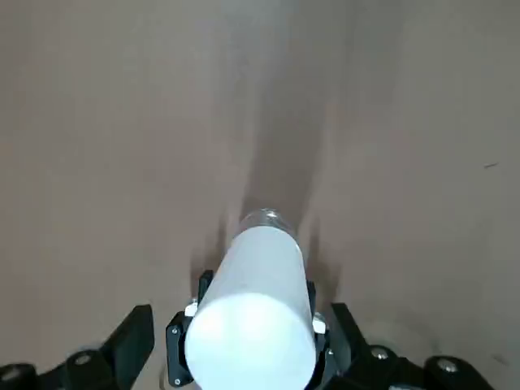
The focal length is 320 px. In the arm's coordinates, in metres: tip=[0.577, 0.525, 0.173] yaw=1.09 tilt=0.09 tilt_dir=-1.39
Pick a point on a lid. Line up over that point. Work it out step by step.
Lid: at (252, 324)
Where the gripper would land: (243, 306)
Gap right in the picture ≈ 0.007 m
Gap up in the picture ≈ 0.005 m (measured parallel to the ground, though from here the point appears below the landing spot)
Picture right, in the arm's axes = (cos(yaw), sin(yaw)) = (cos(1.09), sin(1.09)) = (0.462, 0.887)
Picture up, in the arm's axes = (-sin(yaw), cos(yaw)) = (-0.887, 0.462)
Move = gap right × picture right + gap up × picture up = 0.007 × (0.462, 0.887) + 0.005 × (-0.887, 0.462) = (-0.001, 0.009) m
New position = tip + move = (0.577, 0.525) + (-0.001, 0.009) = (0.576, 0.534) m
Distance to move = √((-0.001)² + 0.009²) = 0.009 m
Lined up already (within 0.02 m)? 0.009 < 0.02, so yes
